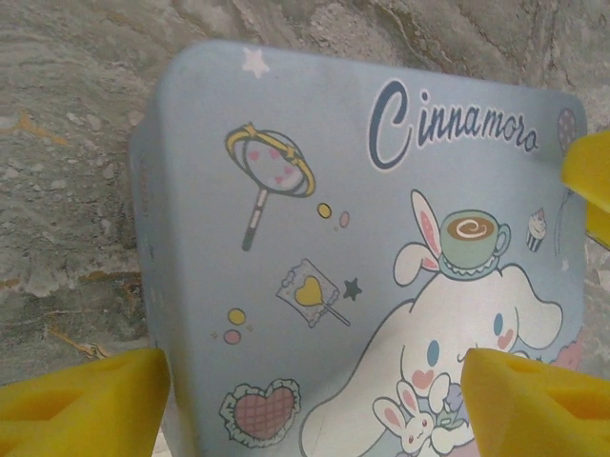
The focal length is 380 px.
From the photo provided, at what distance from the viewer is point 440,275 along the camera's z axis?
0.113 m

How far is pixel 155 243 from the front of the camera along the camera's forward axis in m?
0.090

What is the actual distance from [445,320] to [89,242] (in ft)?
0.398

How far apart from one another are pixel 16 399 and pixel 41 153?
83 millimetres

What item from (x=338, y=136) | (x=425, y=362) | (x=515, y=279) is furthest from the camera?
(x=515, y=279)

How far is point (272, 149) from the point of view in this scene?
0.080m

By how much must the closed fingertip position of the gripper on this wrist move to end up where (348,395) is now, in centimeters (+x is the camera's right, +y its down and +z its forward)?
(0.9, 0.8, 0.3)

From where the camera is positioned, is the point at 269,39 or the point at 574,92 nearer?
the point at 269,39

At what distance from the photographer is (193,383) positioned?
2.94 inches

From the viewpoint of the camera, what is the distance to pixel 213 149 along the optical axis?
0.073m

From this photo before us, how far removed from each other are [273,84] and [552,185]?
0.121m

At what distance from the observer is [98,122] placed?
12.7 cm

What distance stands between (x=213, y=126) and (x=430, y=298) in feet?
0.257

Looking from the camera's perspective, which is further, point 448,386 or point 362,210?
point 448,386

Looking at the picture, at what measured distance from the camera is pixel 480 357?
0.084 metres

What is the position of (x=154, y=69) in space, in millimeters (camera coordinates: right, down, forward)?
(-57, -59, 136)

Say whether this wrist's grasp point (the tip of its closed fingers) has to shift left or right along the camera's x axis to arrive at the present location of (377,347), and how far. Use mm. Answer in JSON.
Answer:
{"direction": "right", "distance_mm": 17}

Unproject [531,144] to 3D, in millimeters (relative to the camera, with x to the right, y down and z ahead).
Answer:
(80, -31, 134)

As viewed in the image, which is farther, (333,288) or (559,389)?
(333,288)

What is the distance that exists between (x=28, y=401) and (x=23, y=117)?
0.091 m

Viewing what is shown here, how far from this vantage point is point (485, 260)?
0.125 metres

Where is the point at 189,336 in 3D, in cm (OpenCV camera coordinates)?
(-2.4, 2.1, 7.3)

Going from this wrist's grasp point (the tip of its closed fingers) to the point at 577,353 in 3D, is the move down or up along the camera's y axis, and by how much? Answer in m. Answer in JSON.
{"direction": "down", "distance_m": 0.021}

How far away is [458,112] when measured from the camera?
112 mm

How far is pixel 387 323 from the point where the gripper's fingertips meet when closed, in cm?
2.4

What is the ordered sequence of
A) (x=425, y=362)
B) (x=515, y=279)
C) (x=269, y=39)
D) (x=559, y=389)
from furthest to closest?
1. (x=269, y=39)
2. (x=515, y=279)
3. (x=425, y=362)
4. (x=559, y=389)

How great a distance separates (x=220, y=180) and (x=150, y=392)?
5.2cm
